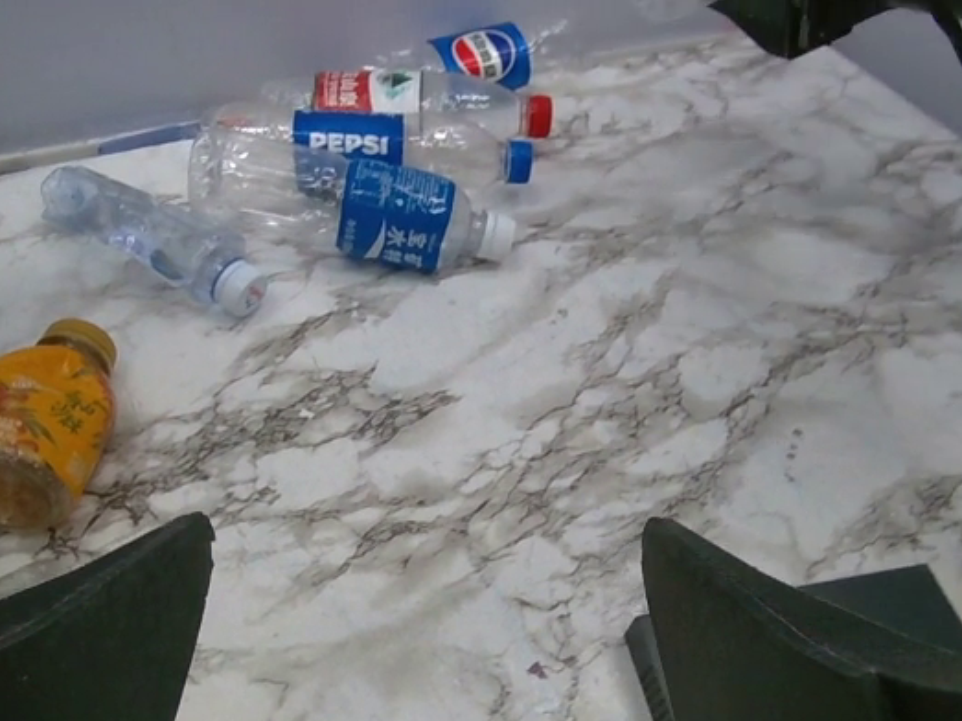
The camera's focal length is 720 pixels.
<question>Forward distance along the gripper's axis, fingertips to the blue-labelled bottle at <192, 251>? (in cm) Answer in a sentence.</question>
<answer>The axial distance from the jaws to the blue-labelled bottle at <192, 251> is 29.2 centimeters.</answer>
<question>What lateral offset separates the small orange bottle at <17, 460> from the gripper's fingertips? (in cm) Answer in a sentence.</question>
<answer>Lining my fingers up with the small orange bottle at <17, 460> takes a sideways move of 19.6 centimeters to the left.</answer>
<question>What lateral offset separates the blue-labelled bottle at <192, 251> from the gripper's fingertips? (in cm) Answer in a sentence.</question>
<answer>In the left-right direction, the blue-labelled bottle at <192, 251> is displaced from the claw by 15.7 centimeters to the left.</answer>
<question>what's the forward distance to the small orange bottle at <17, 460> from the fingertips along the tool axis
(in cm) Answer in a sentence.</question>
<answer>The small orange bottle at <17, 460> lies ahead of the gripper tips, along the gripper axis, by 12.3 centimeters.</answer>
